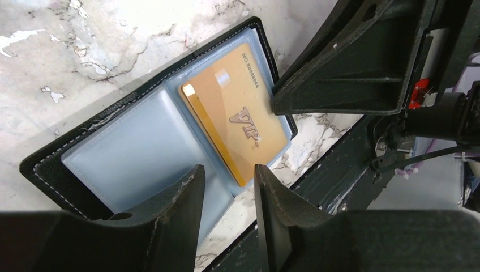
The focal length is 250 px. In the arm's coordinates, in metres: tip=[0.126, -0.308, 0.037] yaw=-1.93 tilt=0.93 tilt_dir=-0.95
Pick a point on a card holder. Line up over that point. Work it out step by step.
Card holder: pixel (84, 169)
Going straight down, the gripper lands at: (215, 164)
Offset right in the picture: about -0.074 m
Offset up in the picture: about 0.009 m, ignoring height (the point only appears below the landing spot because of the viewpoint)
Picture right, in the arm's axes = (cos(yaw), sin(yaw)) = (cos(-1.93), sin(-1.93)) = (-0.352, -0.936)
Picture up, in the arm's axes = (-sin(yaw), cos(yaw)) = (0.936, -0.352)
Move = offset right * picture right + offset up * picture up = -0.074 * (-0.352, -0.936) + 0.009 * (0.936, -0.352) = (0.034, 0.066) m
New position = tip + move = (0.126, -0.308) + (0.034, 0.066) = (0.160, -0.242) m
Distance to move = sqrt(0.034^2 + 0.066^2) = 0.074 m
Lined up before the move (within 0.02 m)? 0.074 >= 0.02, so no
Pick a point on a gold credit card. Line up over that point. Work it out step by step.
Gold credit card: pixel (225, 96)
Going straight down, the gripper lands at: (215, 164)
Offset right in the picture: about 0.007 m
Offset up in the picture: about 0.044 m
Picture right, in the arm's axes = (cos(yaw), sin(yaw)) = (cos(-1.93), sin(-1.93)) = (-0.352, -0.936)
Picture up, in the arm's axes = (-sin(yaw), cos(yaw)) = (0.936, -0.352)
Move = offset right * picture right + offset up * picture up = 0.007 * (-0.352, -0.936) + 0.044 * (0.936, -0.352) = (0.039, -0.022) m
New position = tip + move = (0.126, -0.308) + (0.039, -0.022) = (0.165, -0.330) m
Distance to move = sqrt(0.039^2 + (-0.022)^2) = 0.045 m
Lined up before the move (within 0.02 m)? 0.045 >= 0.02, so no
